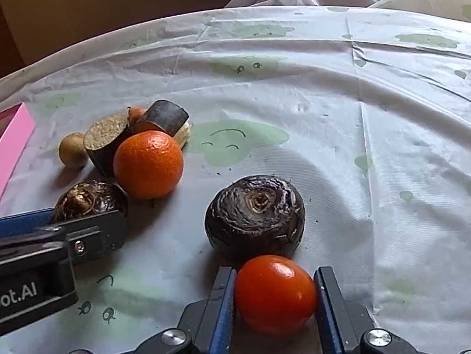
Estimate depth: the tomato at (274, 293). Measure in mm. 105 mm.
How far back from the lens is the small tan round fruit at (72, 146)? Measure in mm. 192 mm.
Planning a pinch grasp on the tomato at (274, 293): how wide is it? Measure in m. 0.03 m.
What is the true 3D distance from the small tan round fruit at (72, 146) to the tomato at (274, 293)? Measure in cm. 18 cm.
